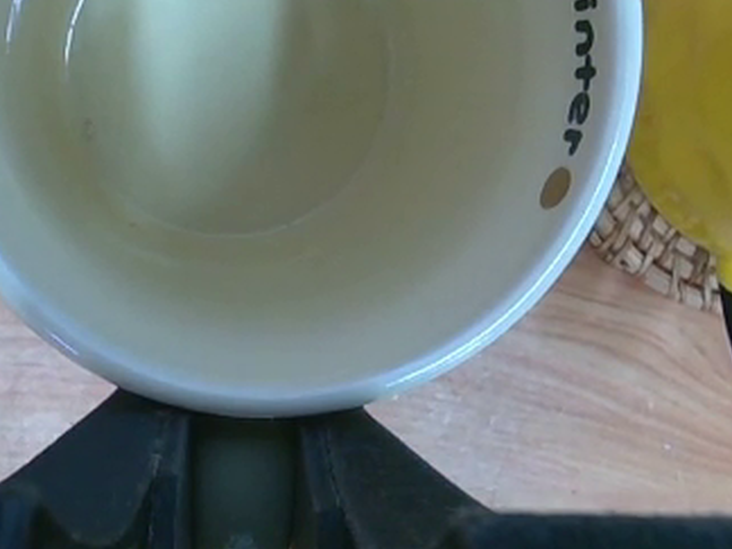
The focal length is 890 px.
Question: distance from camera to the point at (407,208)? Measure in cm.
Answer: 13.0 cm

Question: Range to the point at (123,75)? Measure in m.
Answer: 0.133 m

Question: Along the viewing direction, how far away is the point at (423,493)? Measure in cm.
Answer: 8.4 cm

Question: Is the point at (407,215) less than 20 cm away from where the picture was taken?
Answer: yes

